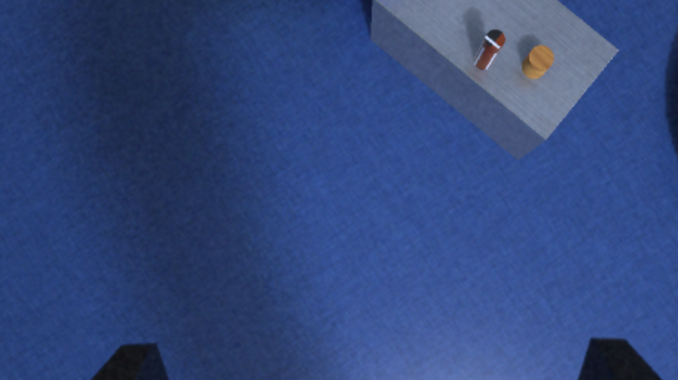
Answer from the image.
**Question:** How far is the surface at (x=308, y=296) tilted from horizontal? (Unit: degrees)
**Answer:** 0 deg

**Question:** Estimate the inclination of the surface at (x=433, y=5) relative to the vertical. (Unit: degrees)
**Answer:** 90 deg

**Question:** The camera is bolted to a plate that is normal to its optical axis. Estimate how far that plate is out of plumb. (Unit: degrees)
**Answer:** 81 deg

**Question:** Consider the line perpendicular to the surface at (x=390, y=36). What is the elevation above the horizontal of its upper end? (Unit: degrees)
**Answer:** 0 deg

